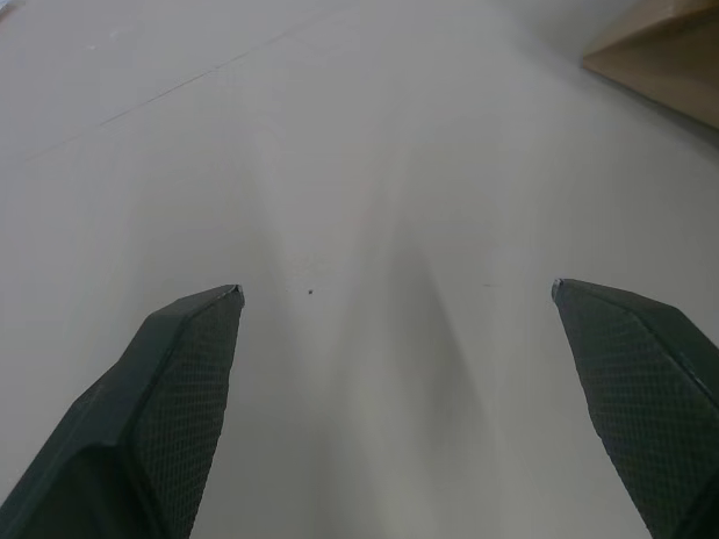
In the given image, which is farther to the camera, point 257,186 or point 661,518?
point 257,186

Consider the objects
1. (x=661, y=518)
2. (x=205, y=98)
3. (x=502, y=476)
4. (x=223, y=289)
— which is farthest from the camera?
(x=205, y=98)

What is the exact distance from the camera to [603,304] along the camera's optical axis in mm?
81

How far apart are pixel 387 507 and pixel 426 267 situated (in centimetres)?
7.8

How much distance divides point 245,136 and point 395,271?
103 millimetres

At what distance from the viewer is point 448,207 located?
0.565 ft

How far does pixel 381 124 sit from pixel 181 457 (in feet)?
0.538

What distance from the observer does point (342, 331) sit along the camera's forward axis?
0.515ft

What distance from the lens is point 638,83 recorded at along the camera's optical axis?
0.578 feet

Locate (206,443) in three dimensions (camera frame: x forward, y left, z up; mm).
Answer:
(75, 25, -29)

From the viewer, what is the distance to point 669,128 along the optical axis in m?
0.175

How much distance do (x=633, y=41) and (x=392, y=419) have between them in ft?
0.533

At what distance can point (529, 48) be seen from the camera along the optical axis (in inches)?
8.08

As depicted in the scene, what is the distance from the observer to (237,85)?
9.14 inches

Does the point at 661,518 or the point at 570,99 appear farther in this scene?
the point at 570,99

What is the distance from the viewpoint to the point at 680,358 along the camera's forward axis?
63 mm

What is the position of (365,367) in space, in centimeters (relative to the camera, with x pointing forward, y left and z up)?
(14.9, -0.2, -3.2)

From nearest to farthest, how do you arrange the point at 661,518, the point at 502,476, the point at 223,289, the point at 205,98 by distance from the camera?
the point at 661,518
the point at 223,289
the point at 502,476
the point at 205,98

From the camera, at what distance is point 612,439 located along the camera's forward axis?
78 millimetres

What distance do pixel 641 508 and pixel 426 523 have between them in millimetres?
67

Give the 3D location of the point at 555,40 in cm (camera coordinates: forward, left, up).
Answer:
(20.5, -8.9, 10.4)

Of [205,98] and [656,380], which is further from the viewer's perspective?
[205,98]

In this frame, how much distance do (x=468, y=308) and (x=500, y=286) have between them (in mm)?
13
